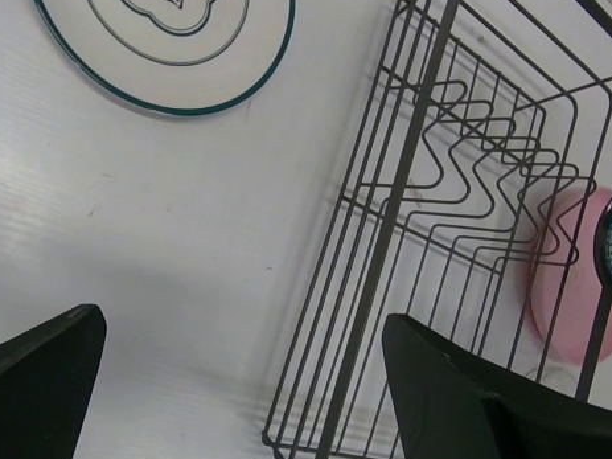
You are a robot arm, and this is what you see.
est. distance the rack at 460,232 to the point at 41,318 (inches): 15
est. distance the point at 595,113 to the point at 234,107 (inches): 18
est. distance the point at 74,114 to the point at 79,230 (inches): 3
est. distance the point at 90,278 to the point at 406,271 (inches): 11
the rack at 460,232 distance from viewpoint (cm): 50
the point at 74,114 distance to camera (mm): 311
